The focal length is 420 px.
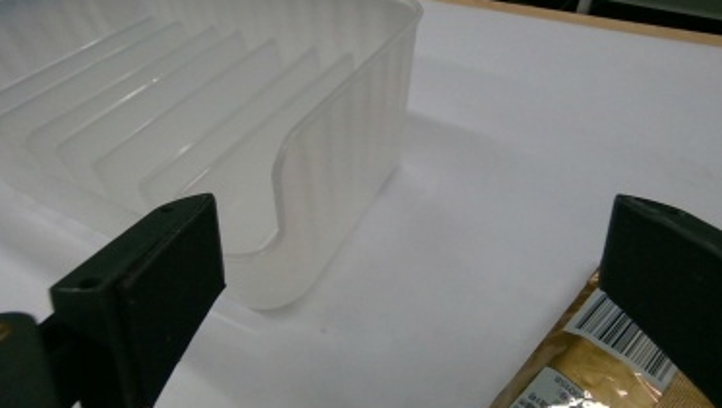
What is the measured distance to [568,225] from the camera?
0.216 meters

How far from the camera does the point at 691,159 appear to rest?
243 mm

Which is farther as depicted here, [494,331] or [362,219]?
[362,219]

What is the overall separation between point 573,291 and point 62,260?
10.08 inches

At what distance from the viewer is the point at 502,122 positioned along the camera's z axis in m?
0.280

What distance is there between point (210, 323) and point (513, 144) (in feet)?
0.662

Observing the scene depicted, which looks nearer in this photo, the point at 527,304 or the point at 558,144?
the point at 527,304

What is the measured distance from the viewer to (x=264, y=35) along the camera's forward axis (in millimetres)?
247

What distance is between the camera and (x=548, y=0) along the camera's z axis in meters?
1.500

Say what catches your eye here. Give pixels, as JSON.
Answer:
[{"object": "packet", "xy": [583, 383]}]

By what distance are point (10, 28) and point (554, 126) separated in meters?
0.328

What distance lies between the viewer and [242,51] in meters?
0.260

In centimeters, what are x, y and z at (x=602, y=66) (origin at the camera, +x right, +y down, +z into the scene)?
(19.1, -10.8, 32.2)

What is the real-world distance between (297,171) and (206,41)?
17.7 centimetres

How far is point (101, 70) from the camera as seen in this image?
276 millimetres

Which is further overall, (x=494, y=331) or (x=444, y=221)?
(x=444, y=221)

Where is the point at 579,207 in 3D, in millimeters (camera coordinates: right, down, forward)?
(118, 2, 223)

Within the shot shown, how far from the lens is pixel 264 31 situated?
0.246 meters
